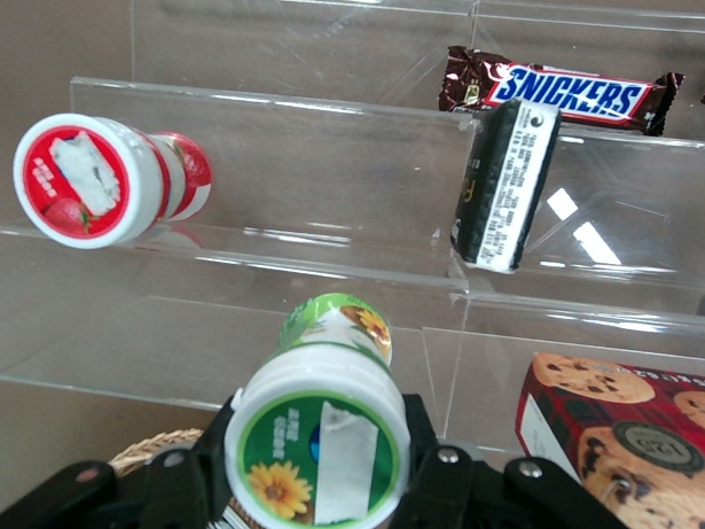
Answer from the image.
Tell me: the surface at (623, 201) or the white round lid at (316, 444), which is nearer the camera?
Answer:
The white round lid at (316, 444), it seems.
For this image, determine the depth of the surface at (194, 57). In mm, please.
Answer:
328 millimeters.
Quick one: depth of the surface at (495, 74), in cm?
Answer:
That's 27.3 centimeters.
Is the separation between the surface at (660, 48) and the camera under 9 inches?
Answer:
no
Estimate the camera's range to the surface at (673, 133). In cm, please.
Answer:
Depth: 31.2 centimeters.
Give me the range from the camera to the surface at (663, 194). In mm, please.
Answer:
The depth is 306 millimeters.
